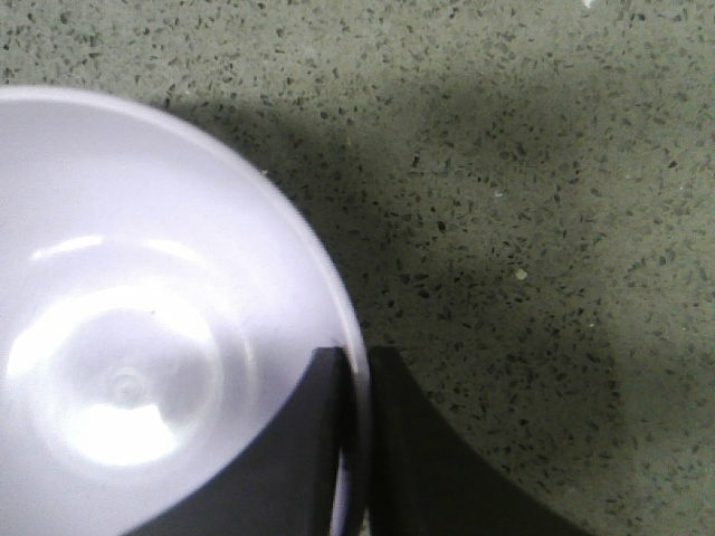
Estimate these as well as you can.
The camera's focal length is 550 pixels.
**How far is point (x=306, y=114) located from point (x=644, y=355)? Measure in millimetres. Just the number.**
121

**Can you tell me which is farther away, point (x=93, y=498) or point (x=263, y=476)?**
point (x=93, y=498)

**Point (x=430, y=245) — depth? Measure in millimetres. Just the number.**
163

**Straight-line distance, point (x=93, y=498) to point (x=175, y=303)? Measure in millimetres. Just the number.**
57

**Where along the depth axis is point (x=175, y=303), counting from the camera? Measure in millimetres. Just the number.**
160

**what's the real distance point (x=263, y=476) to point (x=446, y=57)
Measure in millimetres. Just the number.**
137

